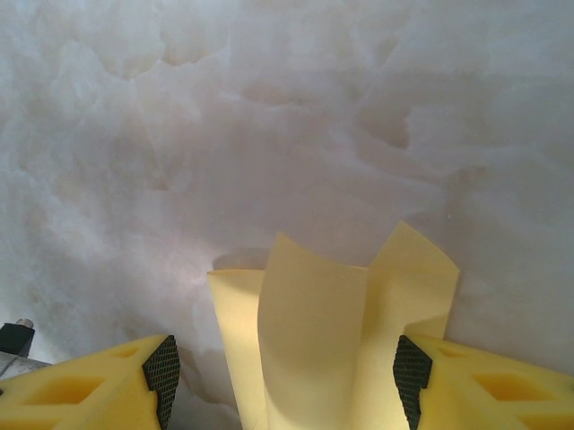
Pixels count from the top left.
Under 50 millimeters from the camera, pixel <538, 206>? no
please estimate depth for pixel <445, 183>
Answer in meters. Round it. 0.08 meters
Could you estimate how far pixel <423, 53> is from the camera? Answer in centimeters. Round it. 8 centimeters
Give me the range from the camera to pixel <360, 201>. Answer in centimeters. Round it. 9 centimeters
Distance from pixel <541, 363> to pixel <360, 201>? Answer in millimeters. 54 millimeters
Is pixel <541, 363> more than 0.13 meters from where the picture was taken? no
